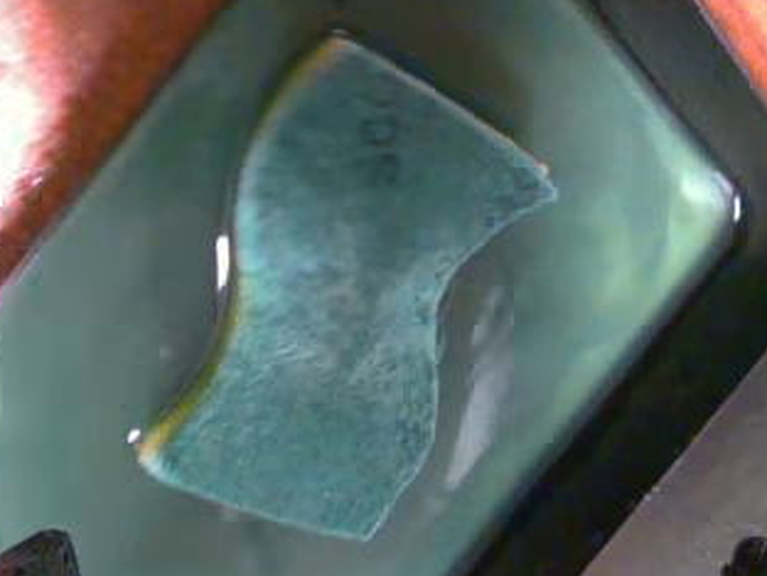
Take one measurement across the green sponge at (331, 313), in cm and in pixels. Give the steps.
Physical span ~ 11.4 cm
Edge pixels: (235, 508), (440, 94)
Span in the image = sqrt((440 - 235)**2 + (508 - 94)**2) = 462 px
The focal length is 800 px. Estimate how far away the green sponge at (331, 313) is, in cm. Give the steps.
Distance from the camera = focal length * physical span / span in the image = 800 * 11.4 / 462 = 19.7 cm
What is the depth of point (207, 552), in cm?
23.6
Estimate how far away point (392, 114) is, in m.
0.18
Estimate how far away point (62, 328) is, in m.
0.20
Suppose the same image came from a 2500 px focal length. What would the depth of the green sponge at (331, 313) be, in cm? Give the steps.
Distance from the camera = focal length * physical span / span in the image = 2500 * 11.4 / 462 = 61.7 cm
